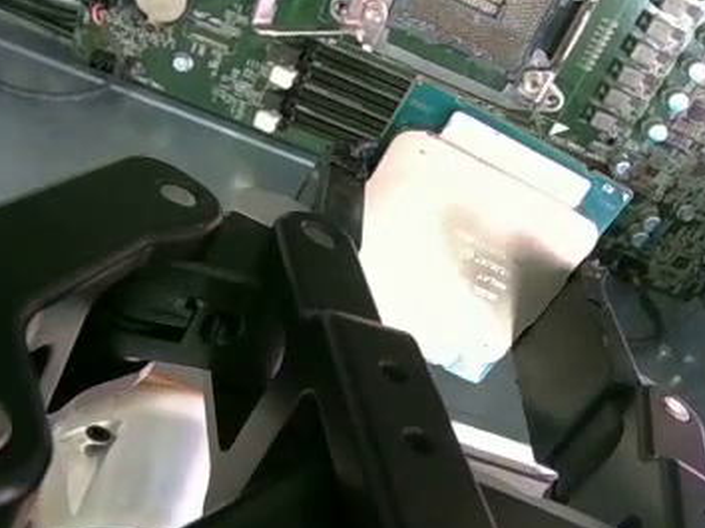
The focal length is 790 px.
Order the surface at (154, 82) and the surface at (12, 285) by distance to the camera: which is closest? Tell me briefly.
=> That's the surface at (12, 285).
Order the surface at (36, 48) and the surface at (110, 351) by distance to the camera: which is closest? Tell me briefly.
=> That's the surface at (110, 351).
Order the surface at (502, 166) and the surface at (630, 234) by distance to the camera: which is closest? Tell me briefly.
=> That's the surface at (502, 166).
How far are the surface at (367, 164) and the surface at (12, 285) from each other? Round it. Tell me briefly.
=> Close to 8cm.
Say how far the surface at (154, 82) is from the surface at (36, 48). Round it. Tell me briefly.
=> About 5cm, straight-line.
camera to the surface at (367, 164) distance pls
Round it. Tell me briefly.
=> Maybe 15cm.
